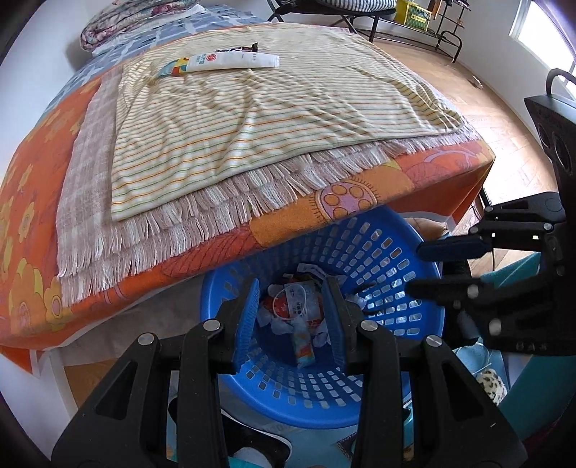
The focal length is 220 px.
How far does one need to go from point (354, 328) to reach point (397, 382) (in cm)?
3.0

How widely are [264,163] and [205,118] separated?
90 millimetres

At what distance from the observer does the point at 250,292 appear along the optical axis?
10.3 cm

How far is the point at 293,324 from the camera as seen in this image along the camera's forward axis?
37.6 centimetres

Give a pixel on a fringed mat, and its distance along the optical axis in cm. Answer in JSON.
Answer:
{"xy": [151, 230], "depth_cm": 15.2}

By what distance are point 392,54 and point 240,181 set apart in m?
1.815

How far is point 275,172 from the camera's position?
0.594 ft

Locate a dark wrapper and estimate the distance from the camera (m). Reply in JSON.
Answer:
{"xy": [237, 49], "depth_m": 0.256}

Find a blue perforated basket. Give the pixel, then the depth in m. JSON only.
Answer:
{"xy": [392, 266], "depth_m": 0.274}

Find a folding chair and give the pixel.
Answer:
(360, 14)

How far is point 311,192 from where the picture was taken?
0.583 ft

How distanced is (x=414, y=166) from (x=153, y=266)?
260 millimetres

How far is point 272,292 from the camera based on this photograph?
0.406 meters

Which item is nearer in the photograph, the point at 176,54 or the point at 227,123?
the point at 227,123

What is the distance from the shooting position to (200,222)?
159mm

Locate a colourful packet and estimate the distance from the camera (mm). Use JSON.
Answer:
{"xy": [171, 68], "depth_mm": 234}

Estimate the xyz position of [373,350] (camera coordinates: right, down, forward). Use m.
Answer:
(0.028, 0.041, 0.063)

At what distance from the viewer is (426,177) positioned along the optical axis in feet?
0.655

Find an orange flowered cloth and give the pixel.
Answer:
(36,201)

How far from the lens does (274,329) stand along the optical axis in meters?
0.372

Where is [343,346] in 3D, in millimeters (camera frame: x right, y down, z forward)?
(20, 43, 70)

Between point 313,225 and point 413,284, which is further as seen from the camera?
point 313,225

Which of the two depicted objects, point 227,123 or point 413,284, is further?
point 227,123
